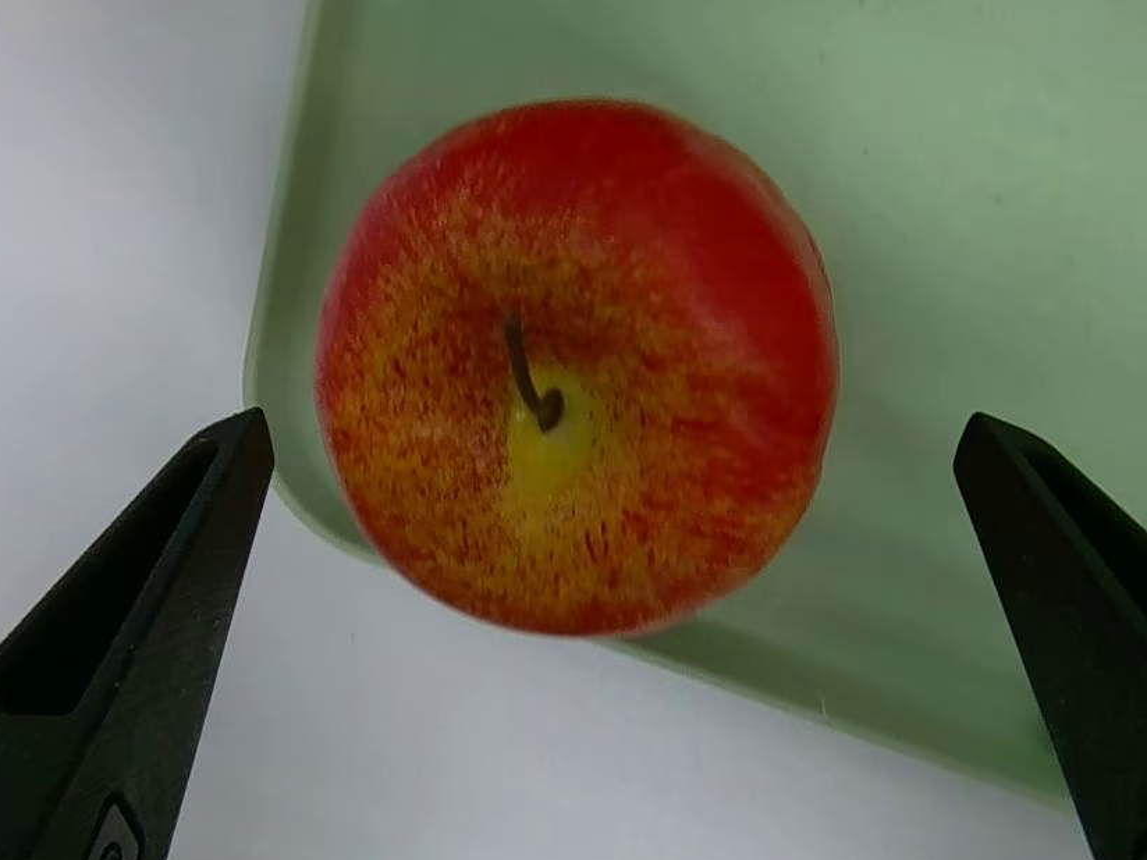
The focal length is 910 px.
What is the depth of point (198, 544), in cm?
10.0
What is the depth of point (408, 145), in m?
0.181
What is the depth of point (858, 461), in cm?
17.5
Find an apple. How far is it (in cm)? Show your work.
Location: (578, 365)
Edge pixels: (576, 100), (576, 635)
Span in the image = 635 - 100 = 535 px
True span ≈ 7.2 cm
Distance from the camera = focal length * true span / span in the image = 910 * 7.2 / 535 = 12.2 cm
